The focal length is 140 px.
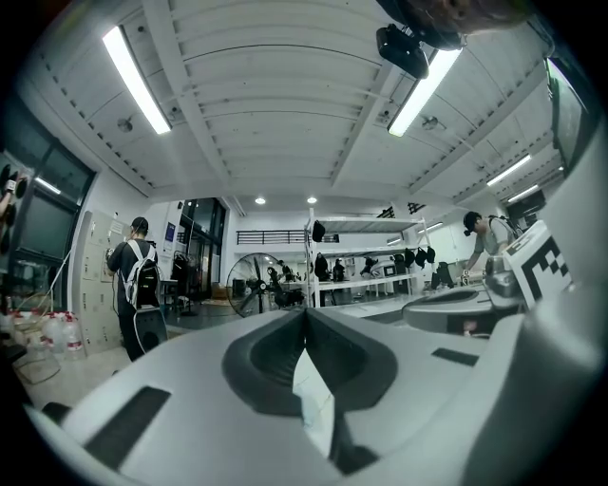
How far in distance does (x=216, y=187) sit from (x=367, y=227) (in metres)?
2.751

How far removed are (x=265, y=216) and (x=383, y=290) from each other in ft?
21.638

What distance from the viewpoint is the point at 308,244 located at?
222.6 centimetres

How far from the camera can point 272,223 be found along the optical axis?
7743 millimetres

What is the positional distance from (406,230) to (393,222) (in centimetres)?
75.3

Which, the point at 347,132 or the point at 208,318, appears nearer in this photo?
the point at 347,132

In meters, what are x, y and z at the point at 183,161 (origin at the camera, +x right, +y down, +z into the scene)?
(-1.927, -1.256, 1.739)

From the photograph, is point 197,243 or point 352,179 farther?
point 197,243

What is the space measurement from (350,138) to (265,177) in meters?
1.570

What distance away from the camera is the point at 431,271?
1.799m

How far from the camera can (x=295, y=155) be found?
1997mm

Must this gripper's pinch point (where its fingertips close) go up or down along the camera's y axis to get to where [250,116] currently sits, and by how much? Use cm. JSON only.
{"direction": "up", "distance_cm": 148.6}

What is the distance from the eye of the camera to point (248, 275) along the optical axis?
1563 millimetres

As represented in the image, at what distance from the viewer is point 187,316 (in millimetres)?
2313

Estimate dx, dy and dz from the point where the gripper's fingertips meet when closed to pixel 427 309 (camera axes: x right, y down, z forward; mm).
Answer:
(122, 21, 5)

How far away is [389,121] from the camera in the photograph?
134.6cm

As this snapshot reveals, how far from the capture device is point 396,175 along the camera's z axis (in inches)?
95.26

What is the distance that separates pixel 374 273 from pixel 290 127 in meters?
2.290

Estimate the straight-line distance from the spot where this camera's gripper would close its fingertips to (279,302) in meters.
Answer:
1.763

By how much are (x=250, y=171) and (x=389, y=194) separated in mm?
2823

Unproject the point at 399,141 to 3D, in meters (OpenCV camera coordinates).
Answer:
(1.427, -1.458, 1.652)

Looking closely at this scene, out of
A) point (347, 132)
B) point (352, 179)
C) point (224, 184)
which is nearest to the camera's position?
point (347, 132)

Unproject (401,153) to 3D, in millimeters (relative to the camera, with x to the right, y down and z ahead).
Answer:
(1596, -1412, 1863)

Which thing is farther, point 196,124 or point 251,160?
point 251,160

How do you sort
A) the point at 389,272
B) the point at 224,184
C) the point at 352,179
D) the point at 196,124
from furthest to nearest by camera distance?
the point at 352,179 → the point at 224,184 → the point at 389,272 → the point at 196,124

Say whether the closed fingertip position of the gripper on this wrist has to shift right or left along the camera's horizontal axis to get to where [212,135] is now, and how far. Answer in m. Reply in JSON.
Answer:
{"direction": "left", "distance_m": 1.202}

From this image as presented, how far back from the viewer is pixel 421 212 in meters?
4.547
